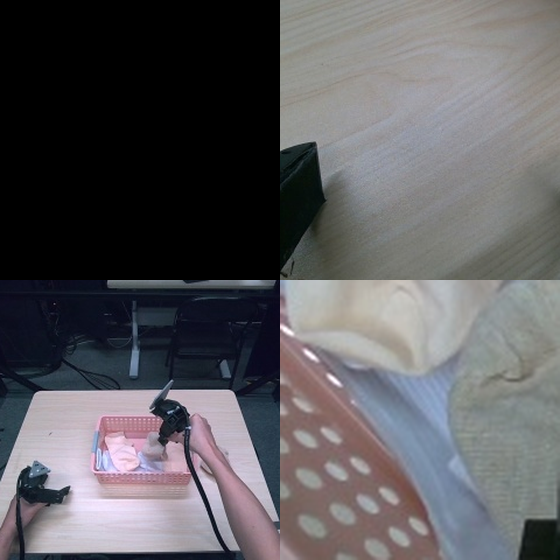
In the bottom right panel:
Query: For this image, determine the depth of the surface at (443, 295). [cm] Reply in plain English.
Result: The camera is separated from the surface at (443, 295) by 19.5 centimeters.
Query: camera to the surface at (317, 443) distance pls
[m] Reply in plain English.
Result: The range from the camera to the surface at (317, 443) is 0.219 meters.
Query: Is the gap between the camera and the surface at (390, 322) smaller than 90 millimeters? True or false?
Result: false
